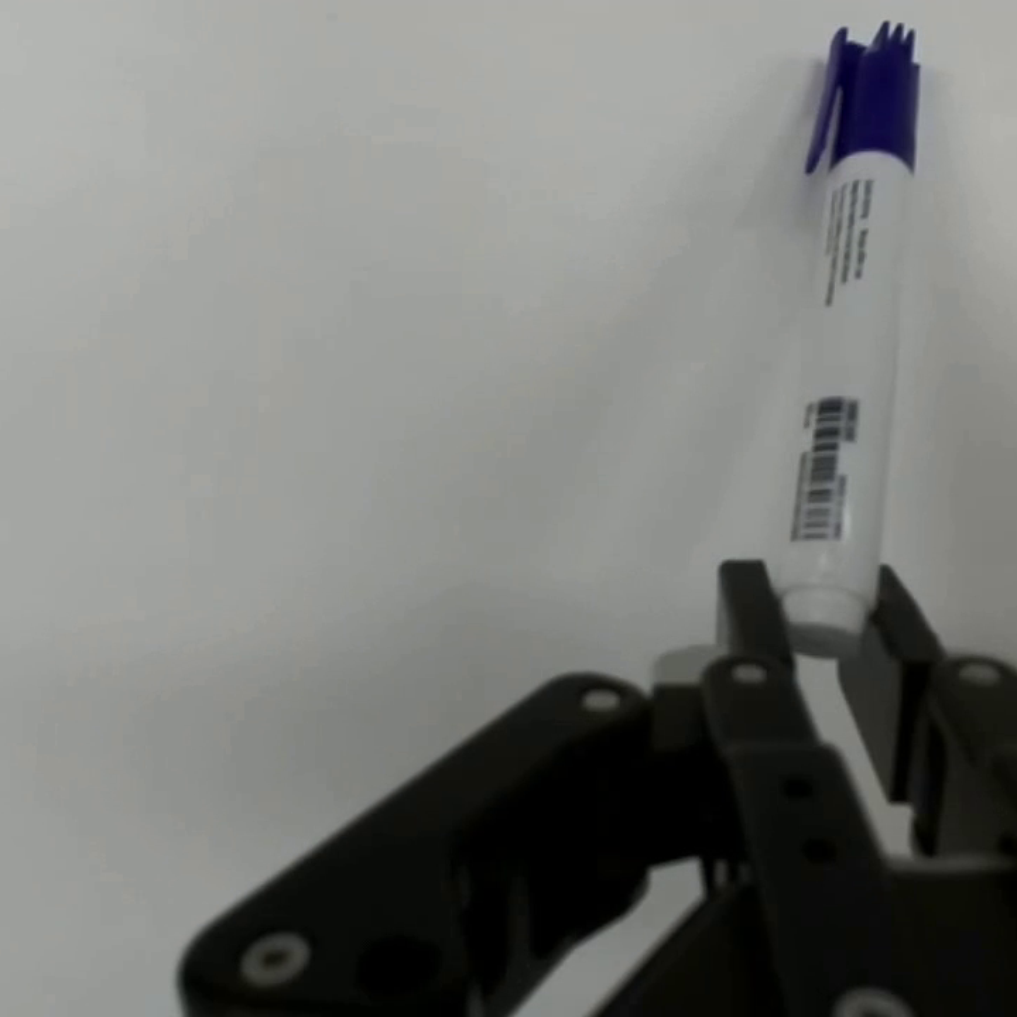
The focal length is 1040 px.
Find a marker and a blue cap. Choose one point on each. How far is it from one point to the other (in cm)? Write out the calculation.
Marker: pixel (853, 355), depth ≈ 17.1 cm
Blue cap: pixel (883, 105), depth ≈ 19.1 cm
Gap in the image plane ≈ 5.0 cm
Depth gap = 19.1 − 17.1 = 2.0 cm
Straight-line distance = √(gap in the image plane² + depth gap²) = √(5.0² + 2.0²) = 5.4 cm
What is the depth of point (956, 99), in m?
0.220
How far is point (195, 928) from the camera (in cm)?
24.6
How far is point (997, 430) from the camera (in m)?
0.228
